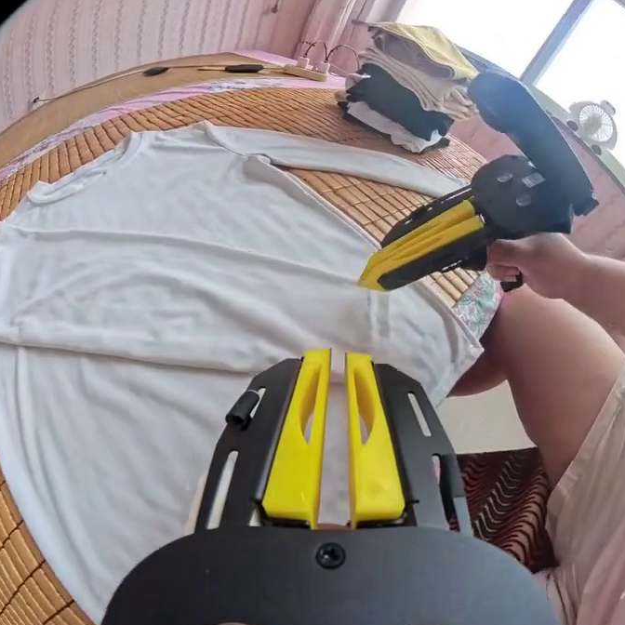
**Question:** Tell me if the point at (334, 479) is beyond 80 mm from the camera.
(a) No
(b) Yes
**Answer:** b

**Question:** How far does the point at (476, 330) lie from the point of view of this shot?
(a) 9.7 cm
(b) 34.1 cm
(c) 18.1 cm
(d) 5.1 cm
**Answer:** b

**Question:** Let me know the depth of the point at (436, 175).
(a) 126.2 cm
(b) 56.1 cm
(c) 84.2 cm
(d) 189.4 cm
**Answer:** b

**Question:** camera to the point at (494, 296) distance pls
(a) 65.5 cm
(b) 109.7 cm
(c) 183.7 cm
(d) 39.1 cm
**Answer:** d

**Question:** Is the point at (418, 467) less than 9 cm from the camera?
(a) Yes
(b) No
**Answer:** a

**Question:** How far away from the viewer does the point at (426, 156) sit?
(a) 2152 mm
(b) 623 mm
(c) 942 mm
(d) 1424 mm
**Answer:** b

